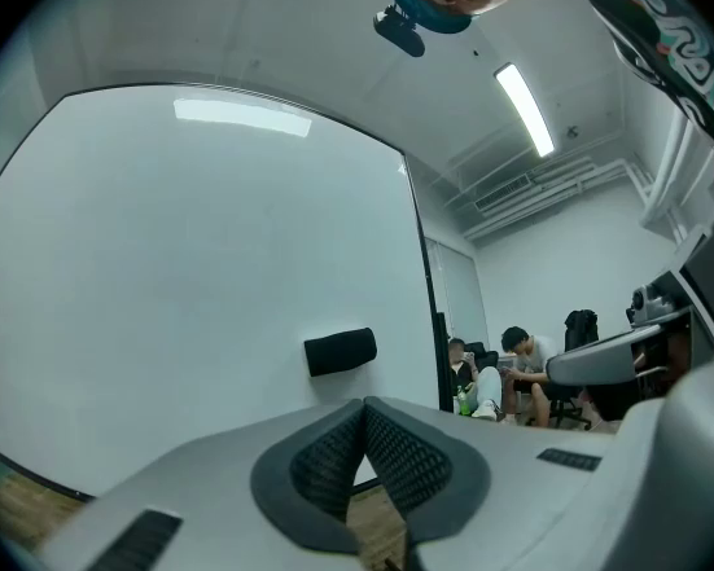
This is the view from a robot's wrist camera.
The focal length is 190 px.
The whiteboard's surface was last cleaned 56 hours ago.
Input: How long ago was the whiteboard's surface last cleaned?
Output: It was last cleaned 56 hours ago.
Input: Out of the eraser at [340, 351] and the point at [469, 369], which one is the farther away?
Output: point at [469, 369]
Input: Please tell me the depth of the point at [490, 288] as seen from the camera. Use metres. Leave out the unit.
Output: 2.96
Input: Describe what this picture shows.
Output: A gripper is in front of a large whiteboard with a black object on it, while people sit in the background of a white room with a desk and office chairs.
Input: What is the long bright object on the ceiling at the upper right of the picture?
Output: a ceiling light
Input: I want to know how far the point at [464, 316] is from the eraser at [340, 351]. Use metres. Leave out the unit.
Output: 2.75
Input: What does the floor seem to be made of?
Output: The floor seems to be made of wood or a wood-look material.
